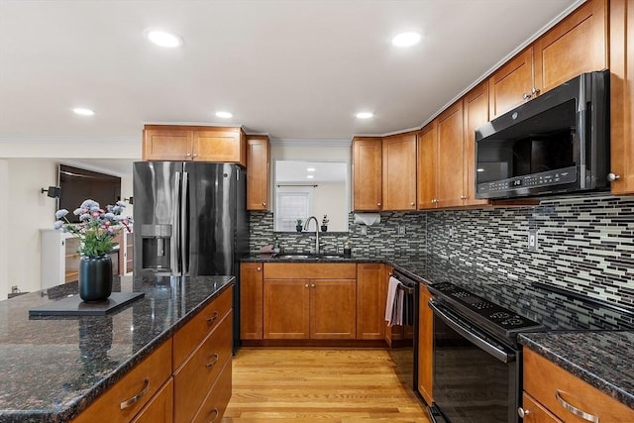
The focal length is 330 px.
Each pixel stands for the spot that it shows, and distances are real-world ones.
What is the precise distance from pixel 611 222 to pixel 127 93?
3.13 metres

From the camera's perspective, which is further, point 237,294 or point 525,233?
point 237,294

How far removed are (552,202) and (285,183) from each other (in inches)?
106

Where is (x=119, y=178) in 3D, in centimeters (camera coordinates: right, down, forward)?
(-439, -73, 723)

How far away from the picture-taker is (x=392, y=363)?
3.03 meters

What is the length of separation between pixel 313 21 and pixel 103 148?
3.42 metres

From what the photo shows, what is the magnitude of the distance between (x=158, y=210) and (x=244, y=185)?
2.88ft

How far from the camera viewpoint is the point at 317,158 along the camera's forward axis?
13.0ft

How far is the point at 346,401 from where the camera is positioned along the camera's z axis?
2.40m

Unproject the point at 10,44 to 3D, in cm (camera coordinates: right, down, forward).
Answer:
(-164, -90, 174)

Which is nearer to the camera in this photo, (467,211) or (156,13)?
(156,13)

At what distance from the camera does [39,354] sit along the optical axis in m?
0.96

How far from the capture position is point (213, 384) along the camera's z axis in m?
1.77

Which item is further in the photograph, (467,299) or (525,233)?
(525,233)

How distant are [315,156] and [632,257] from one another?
118 inches

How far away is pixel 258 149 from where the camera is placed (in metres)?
3.57

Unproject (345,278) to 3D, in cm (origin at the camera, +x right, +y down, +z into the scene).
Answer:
(29, 70, 337)

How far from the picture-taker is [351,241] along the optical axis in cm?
394

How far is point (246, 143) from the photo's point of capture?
3.52m

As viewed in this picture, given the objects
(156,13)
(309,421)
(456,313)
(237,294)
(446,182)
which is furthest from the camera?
(237,294)

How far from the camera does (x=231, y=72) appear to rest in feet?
6.83

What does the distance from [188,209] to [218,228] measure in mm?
324

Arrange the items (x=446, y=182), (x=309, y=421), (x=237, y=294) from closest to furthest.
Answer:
1. (x=309, y=421)
2. (x=446, y=182)
3. (x=237, y=294)
